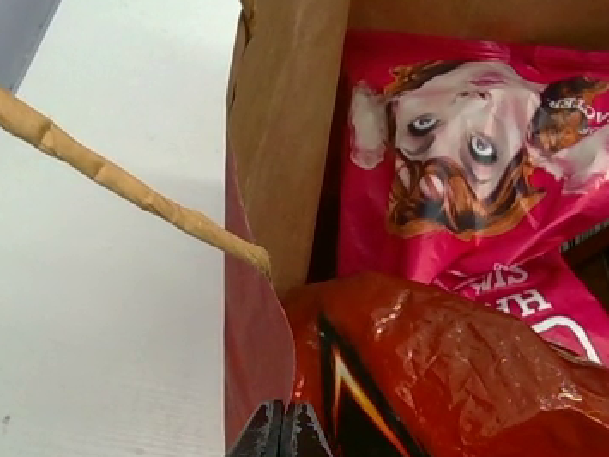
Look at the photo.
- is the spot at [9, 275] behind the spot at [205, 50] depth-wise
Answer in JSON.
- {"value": false}
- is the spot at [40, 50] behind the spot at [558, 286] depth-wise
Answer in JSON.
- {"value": true}
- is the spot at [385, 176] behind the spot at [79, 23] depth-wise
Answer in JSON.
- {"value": false}
